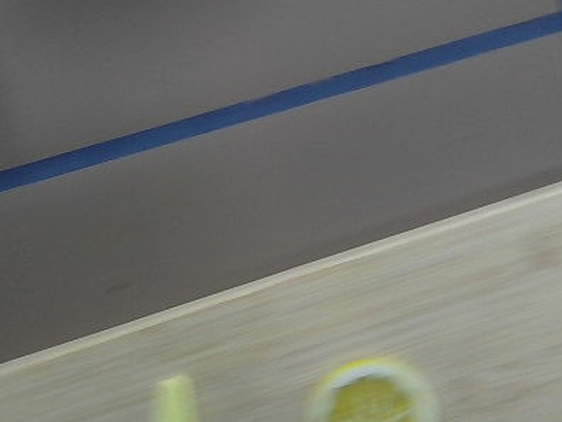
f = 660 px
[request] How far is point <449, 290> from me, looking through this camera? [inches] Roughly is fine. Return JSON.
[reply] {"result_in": 13}
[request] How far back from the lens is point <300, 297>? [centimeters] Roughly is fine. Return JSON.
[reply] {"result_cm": 32}
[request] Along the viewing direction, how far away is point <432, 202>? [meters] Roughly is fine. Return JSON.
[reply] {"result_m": 0.34}
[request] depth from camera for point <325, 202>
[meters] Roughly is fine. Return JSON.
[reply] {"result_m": 0.33}
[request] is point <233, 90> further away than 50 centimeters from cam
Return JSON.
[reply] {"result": false}
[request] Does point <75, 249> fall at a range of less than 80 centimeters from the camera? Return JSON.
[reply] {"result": true}
